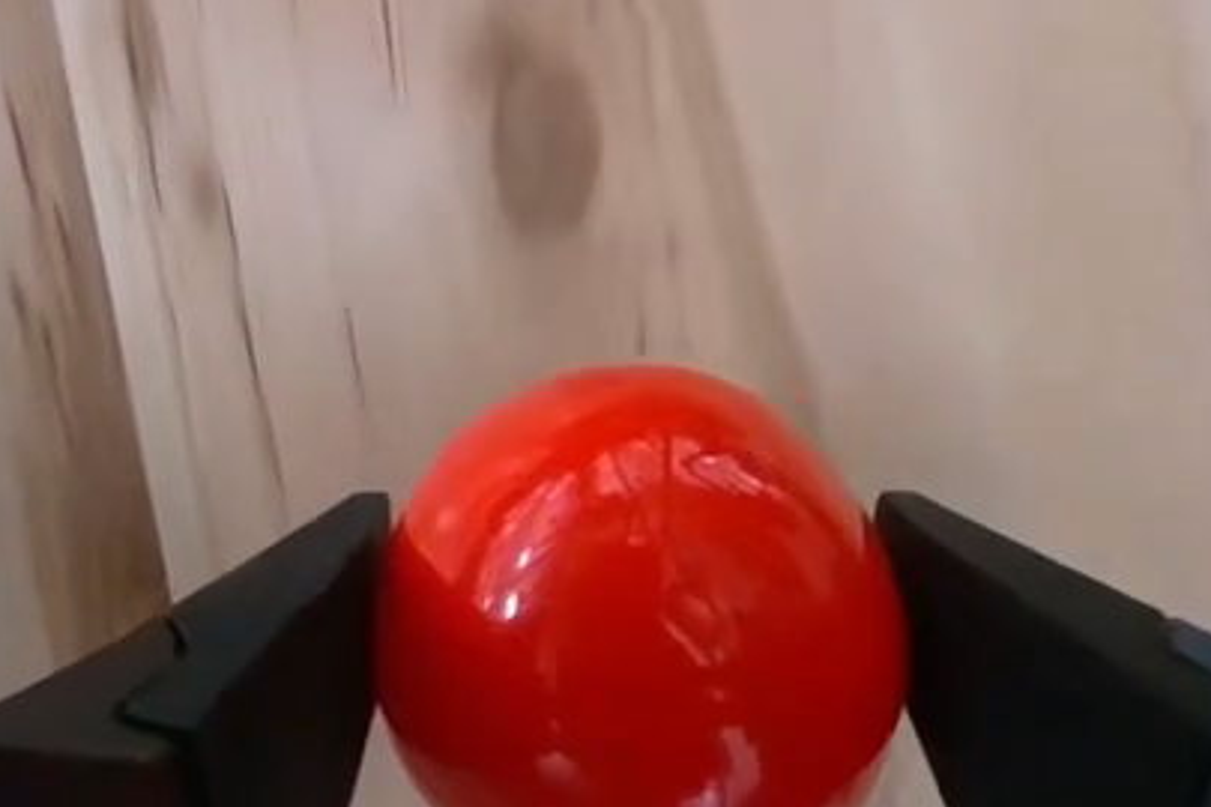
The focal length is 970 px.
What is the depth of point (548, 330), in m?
0.144
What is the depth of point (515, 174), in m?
0.145
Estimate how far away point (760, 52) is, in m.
0.153
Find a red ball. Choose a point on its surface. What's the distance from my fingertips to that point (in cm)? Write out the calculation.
Where the fingertips would meet: at (652, 545), depth ≈ 11.0 cm
Red ball: at (647, 656), depth ≈ 8.1 cm
Ahead = object depth - fingertip depth = 8.1 - 11.0 = -2.9 cm
Right of the fingertips ≈ -0.3 cm
Down from the fingertips ≈ 0.4 cm
Distance = √(ahead² + right² + down²) = √((-2.9)² + (-0.3)² + 0.4²) = 2.9 cm
